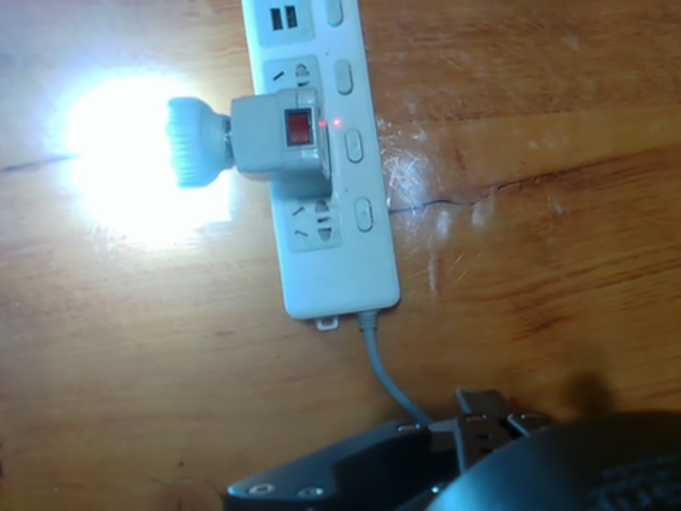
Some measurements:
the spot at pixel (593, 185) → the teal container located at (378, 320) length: teal container not visible
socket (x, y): (331, 213)
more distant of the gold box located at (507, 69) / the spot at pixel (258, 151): gold box not found
